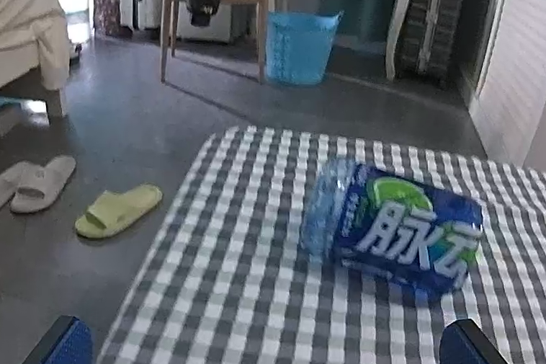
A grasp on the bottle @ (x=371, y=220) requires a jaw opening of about 2.6 inches.
